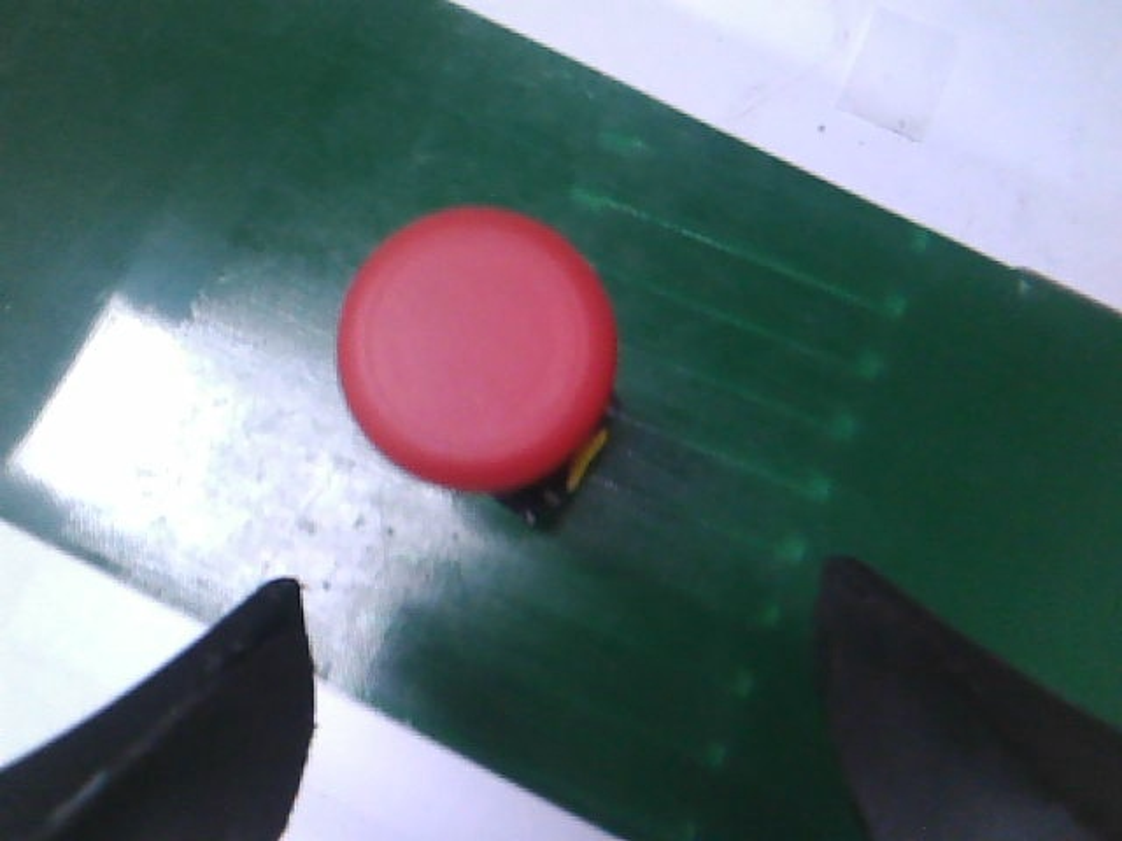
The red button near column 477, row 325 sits 11 cm from the camera.
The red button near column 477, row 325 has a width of 4 cm.
